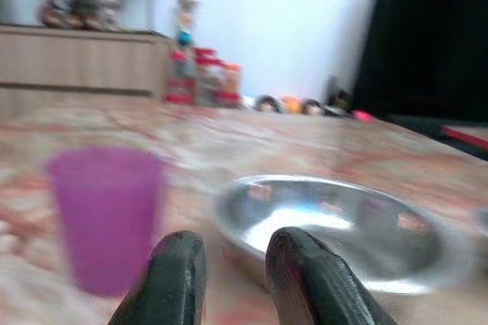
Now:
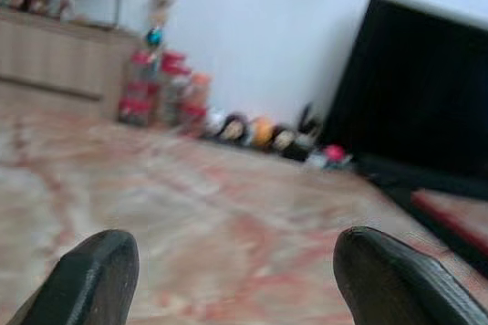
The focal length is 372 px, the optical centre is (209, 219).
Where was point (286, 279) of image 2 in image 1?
[343, 171]
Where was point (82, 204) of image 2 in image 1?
[178, 144]
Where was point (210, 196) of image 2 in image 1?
[268, 137]
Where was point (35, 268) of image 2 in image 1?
[167, 170]
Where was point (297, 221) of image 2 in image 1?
[344, 146]
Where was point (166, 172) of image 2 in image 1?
[228, 127]
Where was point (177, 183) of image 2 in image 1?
[240, 131]
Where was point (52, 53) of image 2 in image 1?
[108, 59]
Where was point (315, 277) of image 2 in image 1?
[364, 170]
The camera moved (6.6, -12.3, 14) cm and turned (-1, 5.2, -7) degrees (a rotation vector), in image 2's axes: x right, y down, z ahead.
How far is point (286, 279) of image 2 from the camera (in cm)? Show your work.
In image 1: (343, 171)
Lens distortion: small
Corrected for the turn = (343, 171) rotated by (1, -5.2, 7) degrees = (311, 180)
Disparity in y = 180 - 279 = -99 px
Pixels from centre = 180 - 219 = -39 px
Depth = (focal length · move down - pixels from centre · move ahead) / disparity = (372 · (-12.3) - (-39) · 14) / (-99) = (-4575.6 - (-546)) / (-99) = -4029.6 / (-99) = 40.7 cm
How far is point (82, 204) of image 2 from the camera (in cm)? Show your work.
In image 1: (178, 144)
Lens distortion: small
Corrected for the turn = (178, 144) rotated by (1, -5.2, 7) degrees = (154, 131)
Disparity in y = 131 - 204 = -73 px
Pixels from centre = 131 - 219 = -88 px
Depth = (focal length · move down - pixels from centre · move ahead) / disparity = (372 · (-12.3) - (-88) · 14) / (-73) = (-4575.6 - (-1232)) / (-73) = -3343.6 / (-73) = 45.8 cm
